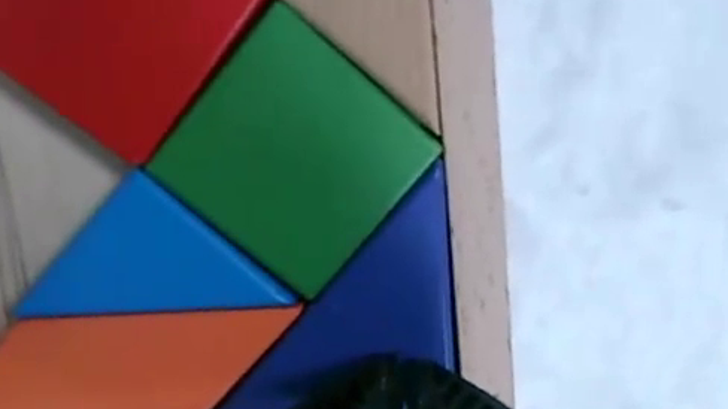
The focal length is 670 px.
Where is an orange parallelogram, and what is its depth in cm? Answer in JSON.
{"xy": [130, 379], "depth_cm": 11.7}
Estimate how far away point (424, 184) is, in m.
0.111
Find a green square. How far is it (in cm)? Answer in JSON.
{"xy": [293, 154], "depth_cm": 10.7}
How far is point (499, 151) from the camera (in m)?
0.111
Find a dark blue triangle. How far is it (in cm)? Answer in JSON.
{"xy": [390, 303], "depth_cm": 11.7}
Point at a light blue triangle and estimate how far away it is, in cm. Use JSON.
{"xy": [143, 255], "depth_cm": 11.0}
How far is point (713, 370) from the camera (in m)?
0.132
